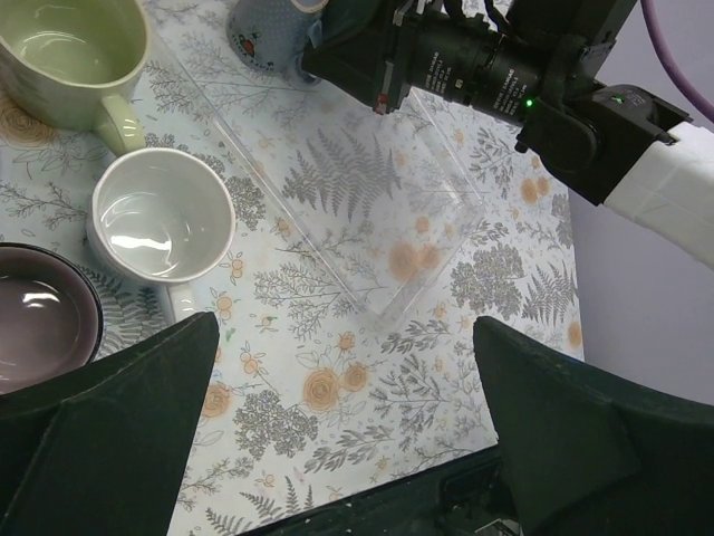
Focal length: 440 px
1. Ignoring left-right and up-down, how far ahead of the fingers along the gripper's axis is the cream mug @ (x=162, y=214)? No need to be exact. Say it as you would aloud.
Eighteen centimetres.
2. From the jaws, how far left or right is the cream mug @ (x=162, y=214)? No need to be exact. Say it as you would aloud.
Fifteen centimetres to the left.
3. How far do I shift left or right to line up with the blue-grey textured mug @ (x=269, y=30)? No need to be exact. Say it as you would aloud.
Seven centimetres to the left.
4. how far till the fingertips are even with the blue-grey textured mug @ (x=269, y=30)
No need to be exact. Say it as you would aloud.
Thirty-three centimetres.
